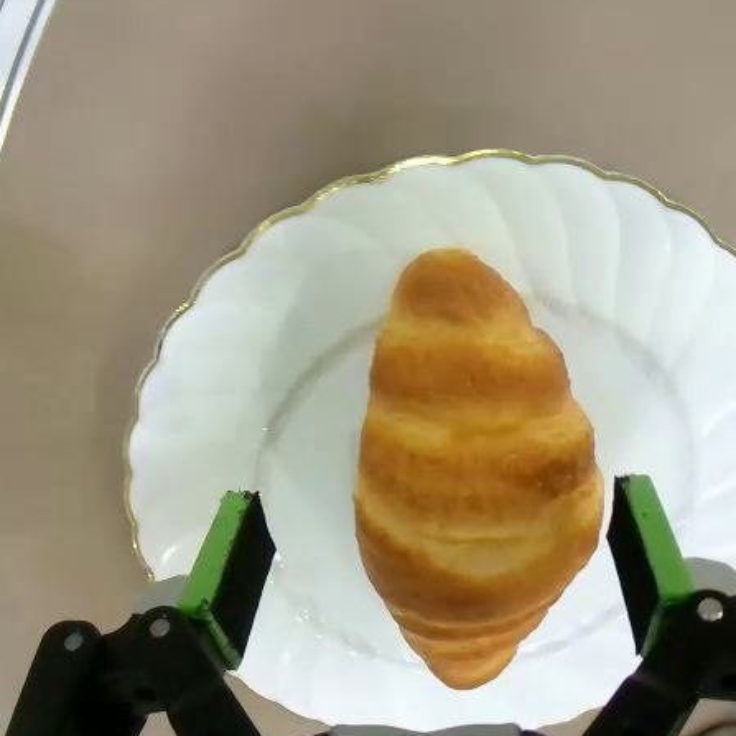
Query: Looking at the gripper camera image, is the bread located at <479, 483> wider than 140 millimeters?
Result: no
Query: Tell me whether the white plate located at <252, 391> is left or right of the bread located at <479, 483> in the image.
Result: left
